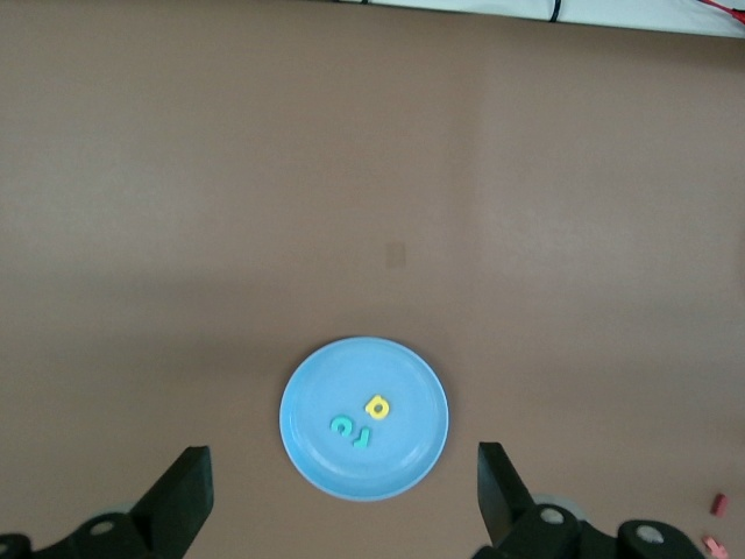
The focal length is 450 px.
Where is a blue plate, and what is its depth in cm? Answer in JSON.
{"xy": [363, 410], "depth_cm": 55.0}
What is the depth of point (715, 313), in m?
0.551
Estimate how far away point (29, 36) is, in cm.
51.5
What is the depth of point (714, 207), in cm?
54.1
